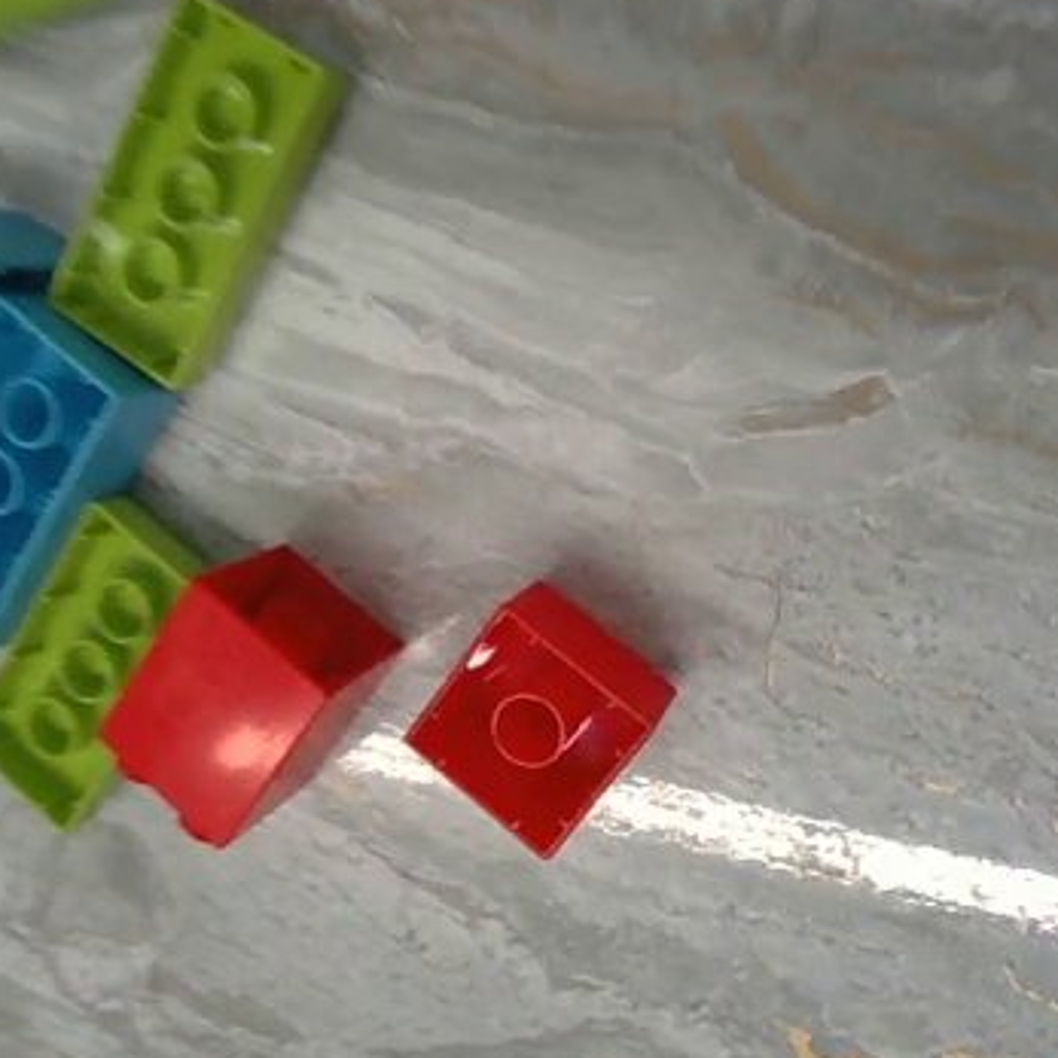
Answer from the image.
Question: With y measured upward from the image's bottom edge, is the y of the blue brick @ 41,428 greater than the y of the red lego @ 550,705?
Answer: yes

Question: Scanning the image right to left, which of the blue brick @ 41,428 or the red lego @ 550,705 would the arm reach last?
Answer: the blue brick

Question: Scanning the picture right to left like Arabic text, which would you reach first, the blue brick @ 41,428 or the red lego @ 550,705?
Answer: the red lego

